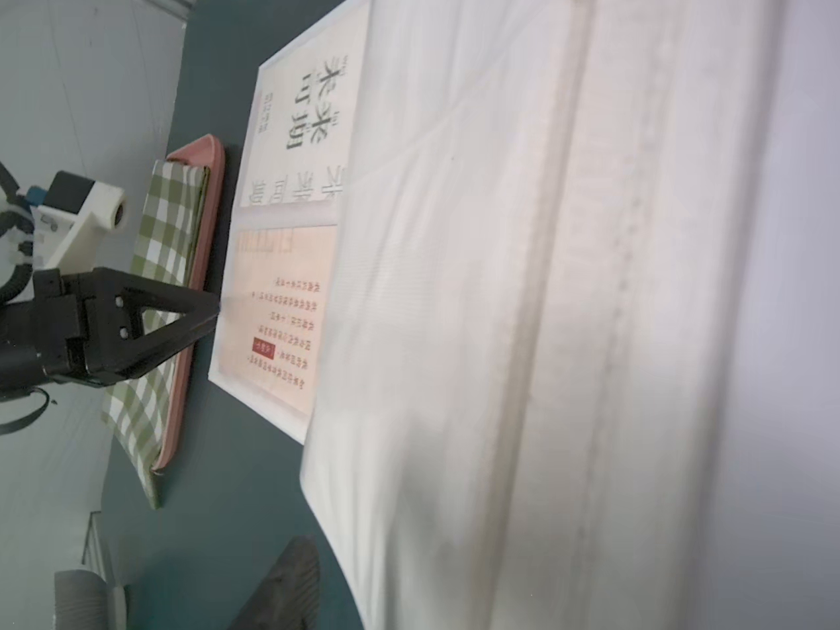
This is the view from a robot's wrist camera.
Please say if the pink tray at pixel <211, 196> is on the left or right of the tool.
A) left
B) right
A
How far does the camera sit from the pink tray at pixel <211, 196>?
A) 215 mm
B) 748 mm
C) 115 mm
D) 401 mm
D
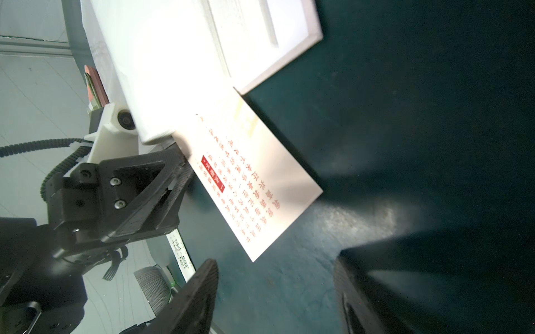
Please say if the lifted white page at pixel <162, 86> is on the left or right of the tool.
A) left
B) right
A
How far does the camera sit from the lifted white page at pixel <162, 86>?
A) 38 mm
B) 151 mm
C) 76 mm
B
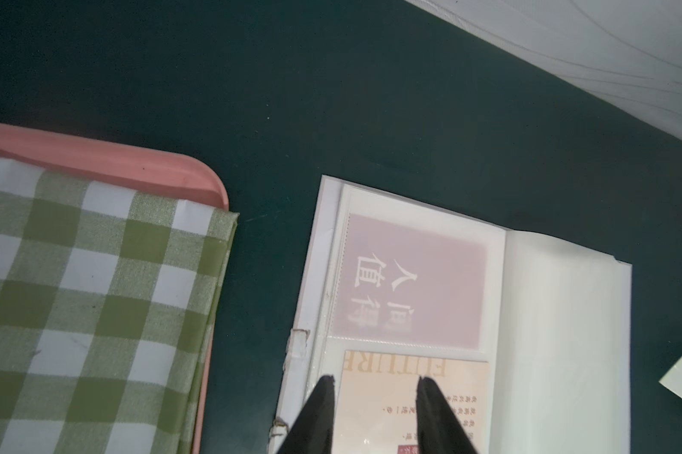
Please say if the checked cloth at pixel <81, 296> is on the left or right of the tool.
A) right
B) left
B
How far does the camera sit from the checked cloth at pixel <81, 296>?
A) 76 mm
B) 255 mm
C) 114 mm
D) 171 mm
D
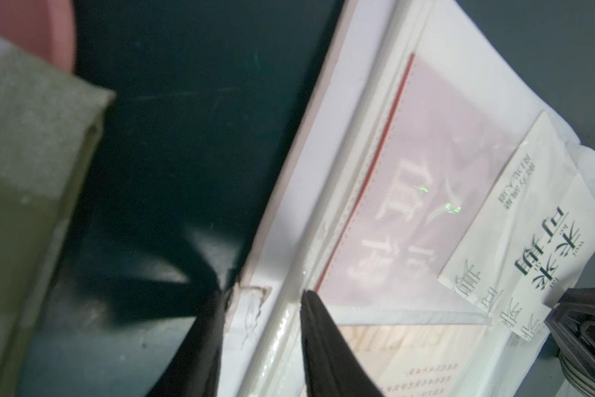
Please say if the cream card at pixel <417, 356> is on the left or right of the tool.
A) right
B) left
A
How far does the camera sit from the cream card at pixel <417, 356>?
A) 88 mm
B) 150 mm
B
